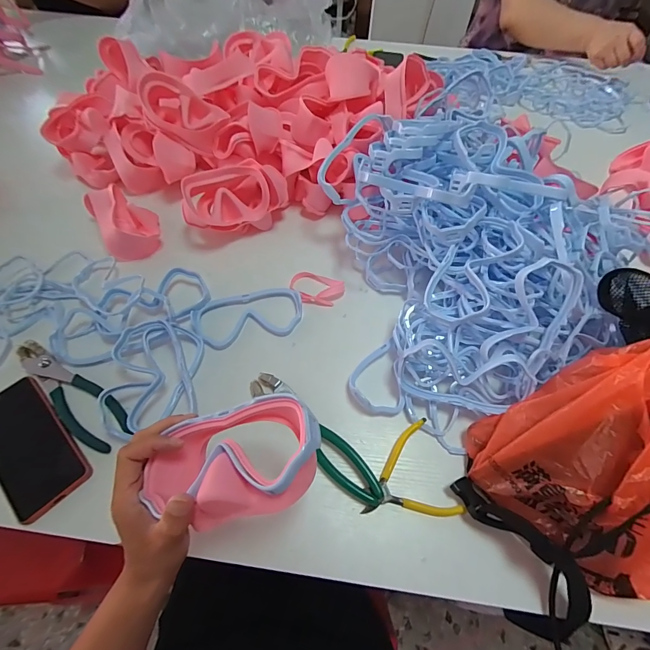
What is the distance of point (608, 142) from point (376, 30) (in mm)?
1584

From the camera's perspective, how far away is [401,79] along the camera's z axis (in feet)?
1.849

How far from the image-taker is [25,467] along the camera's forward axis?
0.426 metres

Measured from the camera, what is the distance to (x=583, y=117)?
80.6 cm

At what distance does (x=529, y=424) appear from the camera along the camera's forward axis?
372mm

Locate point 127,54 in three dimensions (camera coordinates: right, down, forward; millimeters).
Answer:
(-387, -530, 691)

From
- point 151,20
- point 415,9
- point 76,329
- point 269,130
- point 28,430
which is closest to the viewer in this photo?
point 28,430

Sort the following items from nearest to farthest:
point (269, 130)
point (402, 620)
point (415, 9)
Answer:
point (269, 130)
point (402, 620)
point (415, 9)

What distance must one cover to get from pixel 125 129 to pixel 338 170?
0.385 meters

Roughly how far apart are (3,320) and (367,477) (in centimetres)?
54.9

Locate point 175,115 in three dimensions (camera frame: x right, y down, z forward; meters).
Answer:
(-0.249, -0.349, 0.587)

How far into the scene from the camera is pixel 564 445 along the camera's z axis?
353mm

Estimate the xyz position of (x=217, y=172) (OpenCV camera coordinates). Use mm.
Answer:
(-161, -228, 527)

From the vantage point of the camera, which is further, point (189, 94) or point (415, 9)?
point (415, 9)

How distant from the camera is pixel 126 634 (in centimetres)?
29.1

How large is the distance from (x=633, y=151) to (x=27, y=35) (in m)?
1.480

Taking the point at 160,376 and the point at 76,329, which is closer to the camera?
the point at 160,376

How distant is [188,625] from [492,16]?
66.93 inches

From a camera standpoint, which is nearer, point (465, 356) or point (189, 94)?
point (465, 356)

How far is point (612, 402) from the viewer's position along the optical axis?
333 mm

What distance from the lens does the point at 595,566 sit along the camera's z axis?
342mm

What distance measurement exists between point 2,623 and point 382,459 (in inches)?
49.67

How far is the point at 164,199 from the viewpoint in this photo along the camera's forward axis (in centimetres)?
63.5
